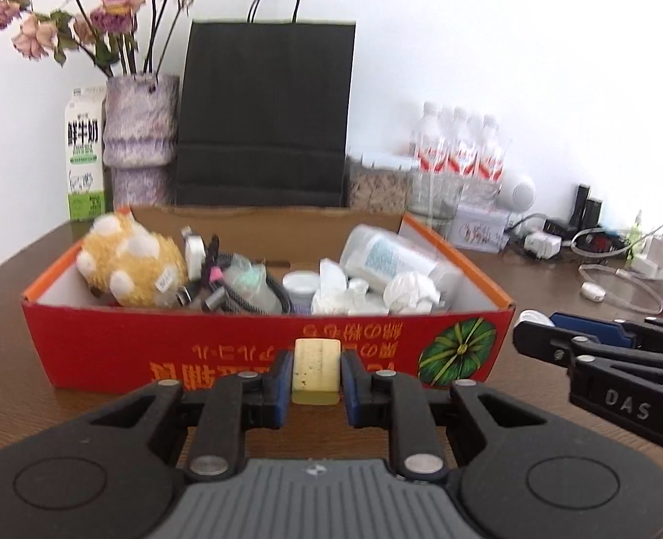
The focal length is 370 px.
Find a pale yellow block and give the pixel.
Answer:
(316, 364)

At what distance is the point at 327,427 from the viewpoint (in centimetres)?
21.1

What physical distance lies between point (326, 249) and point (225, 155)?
0.224 metres

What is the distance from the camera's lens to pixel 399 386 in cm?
9.3

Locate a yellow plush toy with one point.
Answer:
(134, 261)

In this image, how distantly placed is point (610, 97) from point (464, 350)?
0.820m

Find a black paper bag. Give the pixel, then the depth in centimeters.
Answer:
[267, 111], 49.0 centimeters

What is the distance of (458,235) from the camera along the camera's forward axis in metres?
0.564

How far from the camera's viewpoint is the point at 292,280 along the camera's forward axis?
347 millimetres

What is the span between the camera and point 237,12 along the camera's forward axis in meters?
0.503

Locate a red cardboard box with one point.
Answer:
[115,342]

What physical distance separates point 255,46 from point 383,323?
0.455m

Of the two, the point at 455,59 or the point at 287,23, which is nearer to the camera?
the point at 287,23

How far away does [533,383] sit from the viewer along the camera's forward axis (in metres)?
0.261

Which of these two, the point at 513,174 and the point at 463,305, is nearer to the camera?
the point at 463,305

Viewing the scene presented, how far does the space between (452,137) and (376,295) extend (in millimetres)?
447

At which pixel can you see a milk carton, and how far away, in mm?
[85, 155], 491 mm

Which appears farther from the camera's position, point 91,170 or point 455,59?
point 455,59

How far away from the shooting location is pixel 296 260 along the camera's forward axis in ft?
1.401

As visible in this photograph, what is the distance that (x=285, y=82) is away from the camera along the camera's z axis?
0.476m

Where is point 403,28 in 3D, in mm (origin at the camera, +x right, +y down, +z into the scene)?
(132, -426, 541)

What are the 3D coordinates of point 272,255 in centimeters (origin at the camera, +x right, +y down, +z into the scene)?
(-6.8, -1.7, 41.9)
